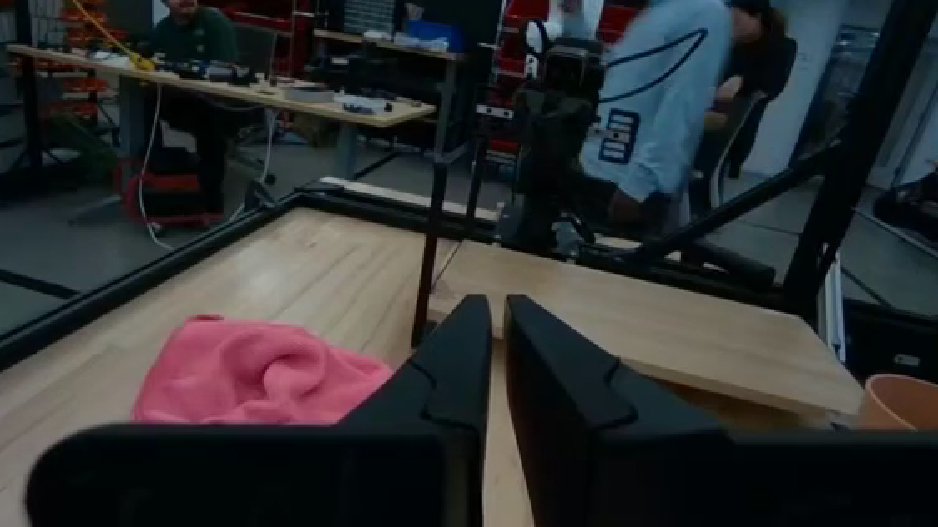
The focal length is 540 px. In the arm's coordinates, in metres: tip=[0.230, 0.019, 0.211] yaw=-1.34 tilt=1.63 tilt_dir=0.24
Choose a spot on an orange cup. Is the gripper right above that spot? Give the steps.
Orange cup: pixel (908, 404)
Where the gripper would land: below the image
Error right in the image ≈ 0.306 m
Error up in the image ≈ 0.201 m
Image right, in the arm's axes = (cos(yaw), sin(yaw)) = (cos(-1.34), sin(-1.34)) = (0.229, -0.973)
Image up, in the arm's axes = (-sin(yaw), cos(yaw)) = (0.973, 0.229)
Move = error right × image right + error up × image up = 0.306 × (0.229, -0.973) + 0.201 × (0.973, 0.229) = (0.266, -0.252) m
New position = tip + move = (0.230, 0.019) + (0.266, -0.252) = (0.496, -0.233) m
Distance to move = √(0.266² + (-0.252)²) = 0.366 m
Lined up (within 0.02 m)? 0.366 ≥ 0.02, so no
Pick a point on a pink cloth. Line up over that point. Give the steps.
Pink cloth: pixel (241, 371)
Where the gripper would land: below the image
Error right in the image ≈ -0.141 m
Error up in the image ≈ 0.263 m
Image right, in the arm's axes = (cos(yaw), sin(yaw)) = (cos(-1.34), sin(-1.34)) = (0.229, -0.973)
Image up, in the arm's axes = (-sin(yaw), cos(yaw)) = (0.973, 0.229)
Move = error right × image right + error up × image up = -0.141 × (0.229, -0.973) + 0.263 × (0.973, 0.229) = (0.224, 0.197) m
New position = tip + move = (0.230, 0.019) + (0.224, 0.197) = (0.454, 0.216) m
Distance to move = √(0.224² + 0.197²) = 0.298 m
Lined up to begin with (within 0.02 m)? 0.298 ≥ 0.02, so no
